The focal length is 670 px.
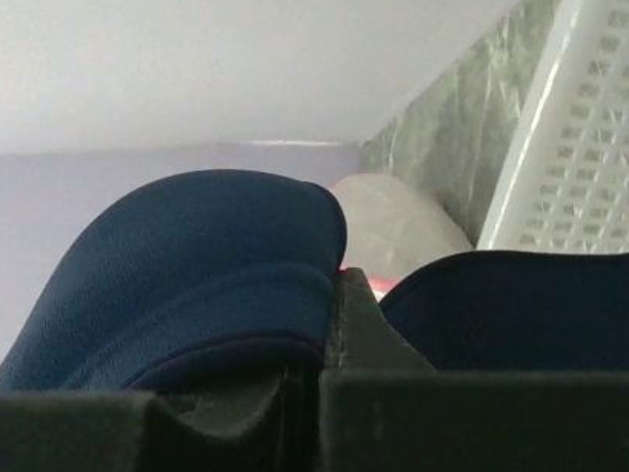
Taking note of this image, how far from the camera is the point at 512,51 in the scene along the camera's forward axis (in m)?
0.487

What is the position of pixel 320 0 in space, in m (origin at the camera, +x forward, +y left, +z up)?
(0.485, -0.005, 0.174)

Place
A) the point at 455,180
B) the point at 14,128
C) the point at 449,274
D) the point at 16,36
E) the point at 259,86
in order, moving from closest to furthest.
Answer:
1. the point at 449,274
2. the point at 16,36
3. the point at 455,180
4. the point at 259,86
5. the point at 14,128

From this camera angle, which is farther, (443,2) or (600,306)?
(443,2)

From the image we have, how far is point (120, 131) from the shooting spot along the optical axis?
2.667ft

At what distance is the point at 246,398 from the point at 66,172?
0.876m

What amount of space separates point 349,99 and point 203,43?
21.7 centimetres

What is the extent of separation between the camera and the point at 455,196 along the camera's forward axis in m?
0.612

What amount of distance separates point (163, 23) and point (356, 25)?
0.495ft

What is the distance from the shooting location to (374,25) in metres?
0.532

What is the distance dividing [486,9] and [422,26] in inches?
2.27

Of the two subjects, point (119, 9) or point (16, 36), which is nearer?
point (119, 9)

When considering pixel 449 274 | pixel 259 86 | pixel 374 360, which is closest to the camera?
pixel 374 360

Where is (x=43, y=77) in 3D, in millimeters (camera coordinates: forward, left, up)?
(616, 246, 145)

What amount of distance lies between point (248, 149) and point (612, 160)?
0.682 metres

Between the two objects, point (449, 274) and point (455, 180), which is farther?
point (455, 180)

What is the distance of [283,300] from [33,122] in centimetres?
72.2

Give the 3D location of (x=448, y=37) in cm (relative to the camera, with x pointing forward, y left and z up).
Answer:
(56.1, -11.6, 17.1)

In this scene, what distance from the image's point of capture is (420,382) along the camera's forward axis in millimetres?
34

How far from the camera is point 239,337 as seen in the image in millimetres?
99

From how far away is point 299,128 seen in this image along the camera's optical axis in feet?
2.786

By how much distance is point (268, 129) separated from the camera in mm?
854

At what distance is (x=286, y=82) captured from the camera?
67.0cm
